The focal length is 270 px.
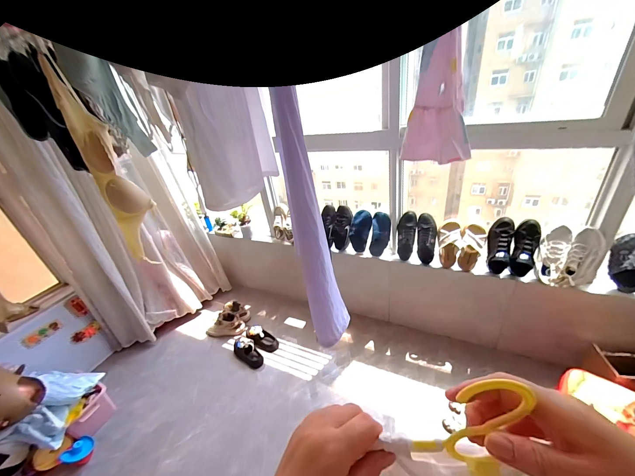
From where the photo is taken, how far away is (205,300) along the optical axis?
6.895ft

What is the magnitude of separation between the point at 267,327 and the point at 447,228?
1.370 m

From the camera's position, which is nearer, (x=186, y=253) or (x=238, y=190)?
(x=238, y=190)

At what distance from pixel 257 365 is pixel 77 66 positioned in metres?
1.569

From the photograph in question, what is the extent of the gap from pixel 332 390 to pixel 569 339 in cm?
121.6

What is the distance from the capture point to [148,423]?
1.479m

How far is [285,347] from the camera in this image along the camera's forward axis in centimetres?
171.2

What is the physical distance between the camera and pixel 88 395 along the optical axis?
53.20 inches

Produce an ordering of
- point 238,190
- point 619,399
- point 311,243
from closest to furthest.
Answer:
point 311,243
point 238,190
point 619,399

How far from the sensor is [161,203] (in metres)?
1.827

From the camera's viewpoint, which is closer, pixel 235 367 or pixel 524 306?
pixel 524 306

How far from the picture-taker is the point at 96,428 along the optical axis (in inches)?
55.58

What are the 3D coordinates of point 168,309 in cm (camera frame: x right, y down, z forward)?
(-103.6, 49.6, 187.8)

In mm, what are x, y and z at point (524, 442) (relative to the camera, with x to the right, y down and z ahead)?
(146, 144, 191)

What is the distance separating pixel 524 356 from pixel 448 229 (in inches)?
32.11

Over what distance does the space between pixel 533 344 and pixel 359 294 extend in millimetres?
932

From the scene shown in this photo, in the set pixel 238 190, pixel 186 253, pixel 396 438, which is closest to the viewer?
pixel 396 438

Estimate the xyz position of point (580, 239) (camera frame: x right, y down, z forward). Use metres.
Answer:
(1.111, 0.009, 1.139)

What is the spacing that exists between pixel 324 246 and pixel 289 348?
125.8 cm

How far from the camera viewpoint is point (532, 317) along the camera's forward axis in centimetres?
137.9

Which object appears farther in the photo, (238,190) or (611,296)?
(611,296)

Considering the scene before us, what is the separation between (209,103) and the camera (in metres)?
0.673

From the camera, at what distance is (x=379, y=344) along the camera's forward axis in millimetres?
1649
